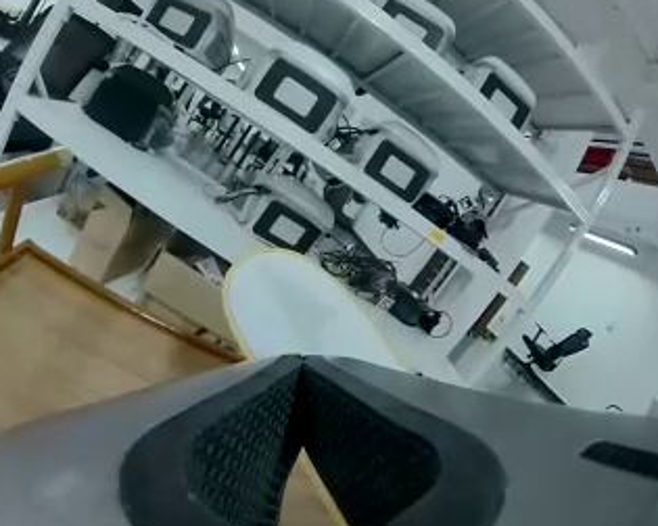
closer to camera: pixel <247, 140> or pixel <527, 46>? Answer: pixel <527, 46>
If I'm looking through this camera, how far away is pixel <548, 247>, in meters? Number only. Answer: 4.74
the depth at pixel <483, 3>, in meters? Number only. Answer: 0.88
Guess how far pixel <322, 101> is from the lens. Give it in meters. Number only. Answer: 0.87
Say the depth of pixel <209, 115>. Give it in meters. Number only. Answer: 5.29
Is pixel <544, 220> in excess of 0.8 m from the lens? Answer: yep
